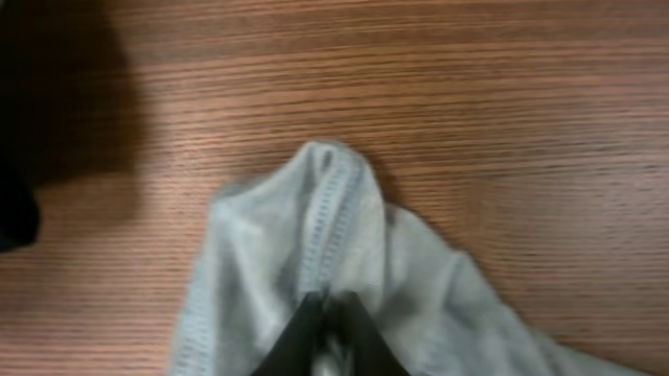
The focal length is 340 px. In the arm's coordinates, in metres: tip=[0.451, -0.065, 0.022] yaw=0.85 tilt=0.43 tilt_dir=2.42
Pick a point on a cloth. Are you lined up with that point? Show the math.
Cloth: pixel (305, 235)
Spot straight below the gripper: (332, 283)
Error right in the image ≈ -0.010 m
Error up in the image ≈ 0.017 m
Image right, in the arm's axes = (cos(yaw), sin(yaw)) = (cos(0.85), sin(0.85)) = (0.660, 0.751)
Image up, in the arm's axes = (-sin(yaw), cos(yaw)) = (-0.751, 0.660)
Move = error right × image right + error up × image up = -0.010 × (0.660, 0.751) + 0.017 × (-0.751, 0.660) = (-0.019, 0.004) m
New position = tip + move = (0.451, -0.065) + (-0.019, 0.004) = (0.432, -0.061) m
Length of the move = √((-0.019)² + 0.004²) = 0.019 m
Lined up (within 0.02 m)? 0.019 < 0.02, so yes
